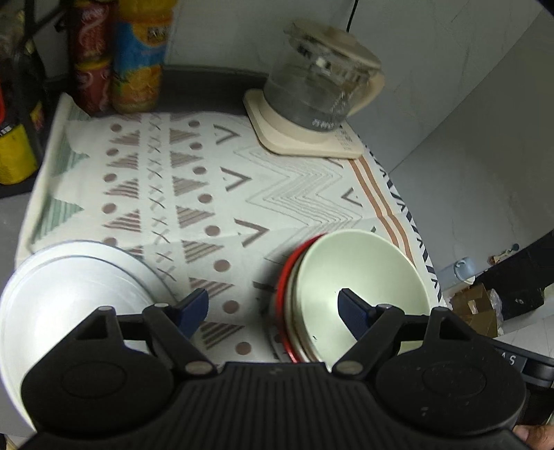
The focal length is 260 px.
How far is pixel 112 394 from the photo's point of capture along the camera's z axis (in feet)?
0.14

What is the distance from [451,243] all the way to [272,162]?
840 mm

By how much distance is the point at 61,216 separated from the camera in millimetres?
219

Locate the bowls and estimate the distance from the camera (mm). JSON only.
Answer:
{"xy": [360, 277], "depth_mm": 260}

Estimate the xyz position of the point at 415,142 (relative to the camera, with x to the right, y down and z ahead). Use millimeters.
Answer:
(557, -356, 866)

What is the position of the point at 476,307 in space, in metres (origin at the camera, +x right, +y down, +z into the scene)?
(1.051, 0.391, 0.992)

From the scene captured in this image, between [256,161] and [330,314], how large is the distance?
23.3 centimetres

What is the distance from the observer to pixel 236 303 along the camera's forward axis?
25.9 cm

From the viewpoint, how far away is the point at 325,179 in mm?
403

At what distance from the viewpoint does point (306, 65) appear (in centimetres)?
29.0

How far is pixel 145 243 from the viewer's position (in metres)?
0.25

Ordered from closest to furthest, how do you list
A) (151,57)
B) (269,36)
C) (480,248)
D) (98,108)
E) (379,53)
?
1. (151,57)
2. (98,108)
3. (269,36)
4. (379,53)
5. (480,248)

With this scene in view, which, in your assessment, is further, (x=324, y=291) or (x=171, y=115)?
(x=171, y=115)

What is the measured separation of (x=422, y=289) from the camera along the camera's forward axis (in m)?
0.23

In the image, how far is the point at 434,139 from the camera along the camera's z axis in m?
0.82

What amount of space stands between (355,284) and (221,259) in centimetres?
14.7

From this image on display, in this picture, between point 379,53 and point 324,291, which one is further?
point 379,53

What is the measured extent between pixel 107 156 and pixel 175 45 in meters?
0.22
